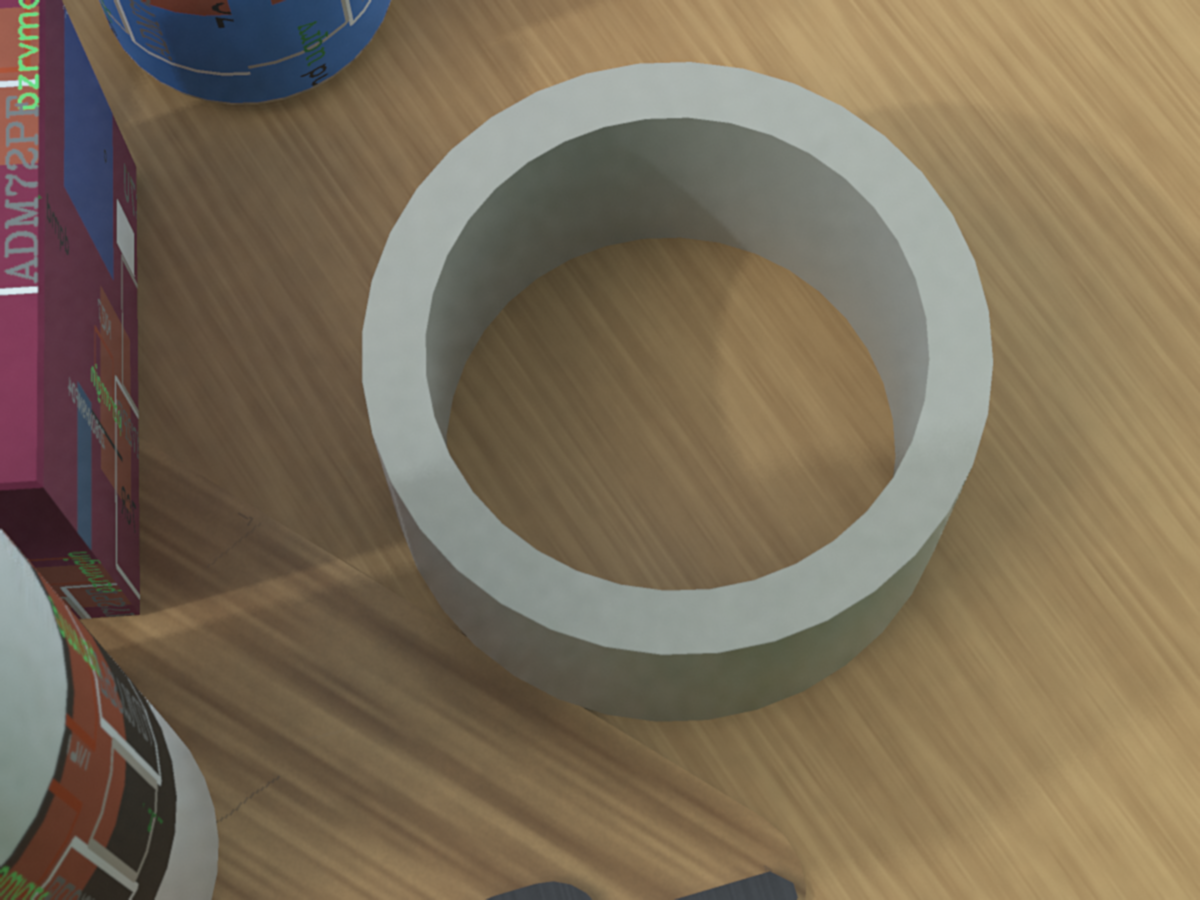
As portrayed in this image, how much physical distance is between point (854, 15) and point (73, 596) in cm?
17.2

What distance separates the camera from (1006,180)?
1.424ft

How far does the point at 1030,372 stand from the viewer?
0.423m

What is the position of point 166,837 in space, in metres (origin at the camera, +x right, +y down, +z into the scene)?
(-0.062, 0.055, 0.354)

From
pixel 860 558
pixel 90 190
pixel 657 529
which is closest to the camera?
pixel 860 558

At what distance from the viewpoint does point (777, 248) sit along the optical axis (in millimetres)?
423

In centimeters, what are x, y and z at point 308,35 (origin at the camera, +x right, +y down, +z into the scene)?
(-4.9, -7.0, 41.8)

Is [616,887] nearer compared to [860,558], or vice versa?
[860,558]

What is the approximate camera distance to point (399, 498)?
36.9 cm

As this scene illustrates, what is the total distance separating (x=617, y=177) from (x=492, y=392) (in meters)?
0.045

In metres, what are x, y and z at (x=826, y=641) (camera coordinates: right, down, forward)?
(0.034, 0.029, 0.376)

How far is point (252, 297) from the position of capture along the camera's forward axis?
1.405ft

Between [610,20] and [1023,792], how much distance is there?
0.507 feet

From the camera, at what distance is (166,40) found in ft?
1.363

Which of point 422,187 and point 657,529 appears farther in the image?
point 657,529

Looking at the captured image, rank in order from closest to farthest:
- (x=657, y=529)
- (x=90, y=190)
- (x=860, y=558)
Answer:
(x=860, y=558) → (x=90, y=190) → (x=657, y=529)

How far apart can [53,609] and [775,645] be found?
11.4cm

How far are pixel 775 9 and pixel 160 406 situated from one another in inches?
5.13

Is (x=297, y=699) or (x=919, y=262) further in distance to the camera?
(x=297, y=699)

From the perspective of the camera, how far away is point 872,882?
1.301ft

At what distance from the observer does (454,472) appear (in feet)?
1.205

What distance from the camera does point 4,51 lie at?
1.183ft

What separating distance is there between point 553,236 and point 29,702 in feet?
0.548
